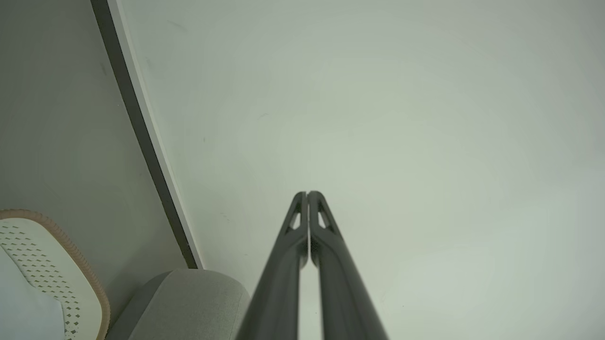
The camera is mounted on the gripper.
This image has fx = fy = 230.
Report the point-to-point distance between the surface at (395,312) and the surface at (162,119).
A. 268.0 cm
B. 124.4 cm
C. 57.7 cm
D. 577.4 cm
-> B
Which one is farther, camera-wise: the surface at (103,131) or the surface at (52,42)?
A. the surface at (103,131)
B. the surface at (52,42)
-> A
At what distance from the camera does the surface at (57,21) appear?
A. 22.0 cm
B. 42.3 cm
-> B
